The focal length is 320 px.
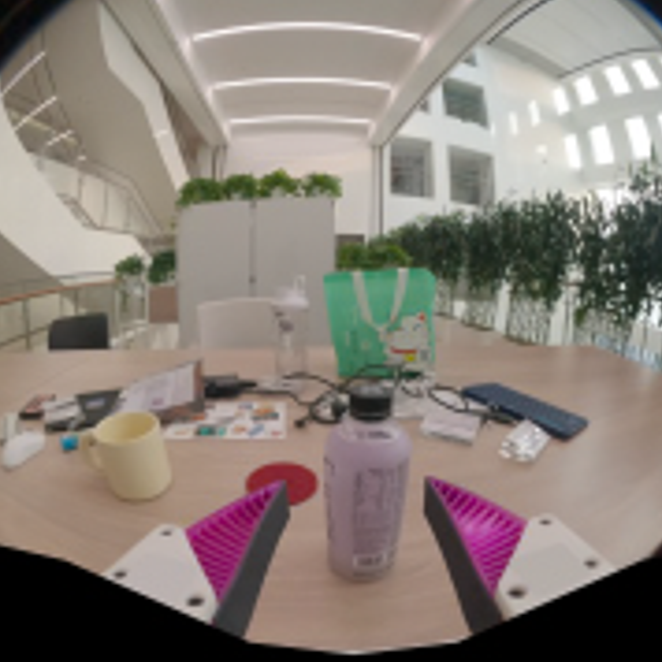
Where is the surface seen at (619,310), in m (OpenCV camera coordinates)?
(2.236, -0.228, 1.772)

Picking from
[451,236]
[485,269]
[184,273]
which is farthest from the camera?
[451,236]

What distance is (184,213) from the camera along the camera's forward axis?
2.942m

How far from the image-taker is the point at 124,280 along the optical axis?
123.75 inches

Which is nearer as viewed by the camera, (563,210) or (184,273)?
(563,210)

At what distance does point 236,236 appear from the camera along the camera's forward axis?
119.30 inches

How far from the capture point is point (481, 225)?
339.7cm

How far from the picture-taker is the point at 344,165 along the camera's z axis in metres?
5.683

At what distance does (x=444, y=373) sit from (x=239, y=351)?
0.657 metres

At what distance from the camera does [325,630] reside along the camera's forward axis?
0.161m

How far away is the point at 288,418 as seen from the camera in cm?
55.2

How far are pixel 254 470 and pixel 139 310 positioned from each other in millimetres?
3630

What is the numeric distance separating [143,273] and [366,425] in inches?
147.63

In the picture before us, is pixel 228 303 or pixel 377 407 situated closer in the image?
pixel 377 407

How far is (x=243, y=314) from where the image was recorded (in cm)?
121.8

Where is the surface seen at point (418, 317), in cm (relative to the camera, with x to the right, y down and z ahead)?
(20.2, -3.2, 73.8)

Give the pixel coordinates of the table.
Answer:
[626,474]

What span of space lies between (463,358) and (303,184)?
2.789 metres
